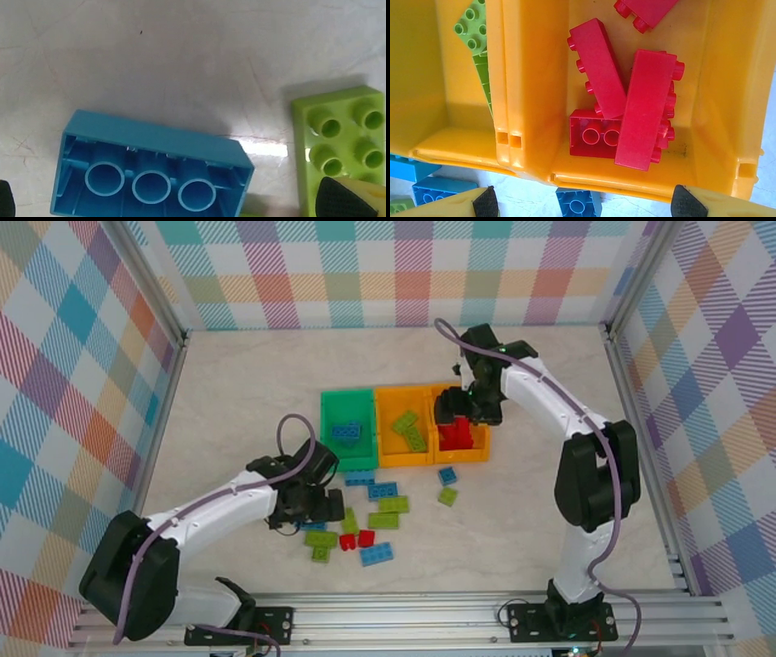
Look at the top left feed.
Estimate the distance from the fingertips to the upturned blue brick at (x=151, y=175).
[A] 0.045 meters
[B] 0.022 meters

B

